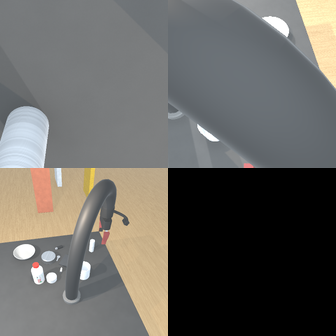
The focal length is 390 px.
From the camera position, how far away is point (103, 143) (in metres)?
0.293

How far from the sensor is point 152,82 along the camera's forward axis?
0.271 metres

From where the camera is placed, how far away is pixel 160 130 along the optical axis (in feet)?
0.946

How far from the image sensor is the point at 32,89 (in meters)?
0.272

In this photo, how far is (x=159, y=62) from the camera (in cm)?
26.4

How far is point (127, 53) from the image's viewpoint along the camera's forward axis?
261 mm
